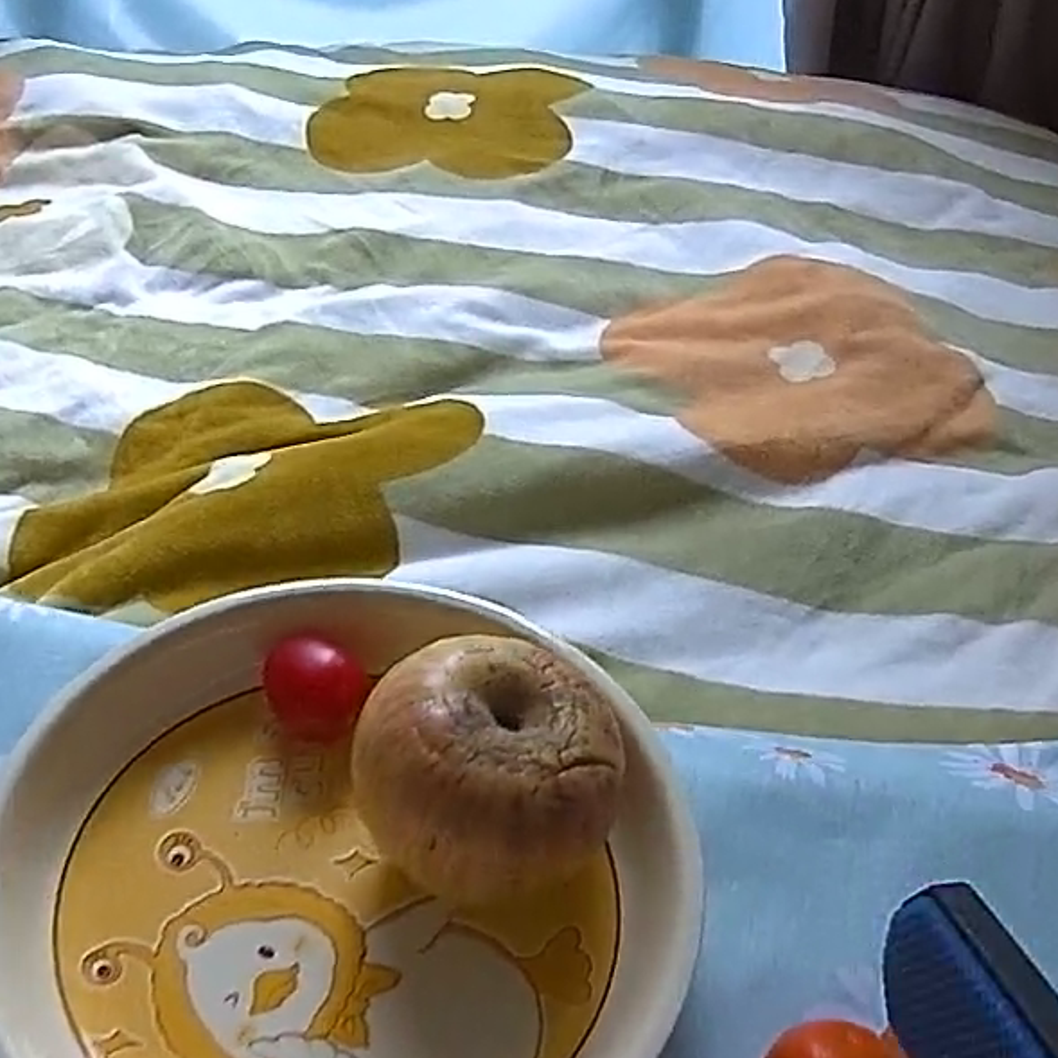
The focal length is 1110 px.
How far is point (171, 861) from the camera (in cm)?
31.5
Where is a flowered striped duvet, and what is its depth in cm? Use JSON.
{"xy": [412, 327], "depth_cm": 80.5}
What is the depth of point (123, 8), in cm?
141.3
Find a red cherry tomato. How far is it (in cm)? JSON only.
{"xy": [313, 681], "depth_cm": 33.1}
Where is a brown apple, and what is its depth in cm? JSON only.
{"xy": [493, 771], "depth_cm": 26.0}
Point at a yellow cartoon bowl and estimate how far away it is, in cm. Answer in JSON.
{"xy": [663, 848], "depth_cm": 28.4}
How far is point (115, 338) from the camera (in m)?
0.83
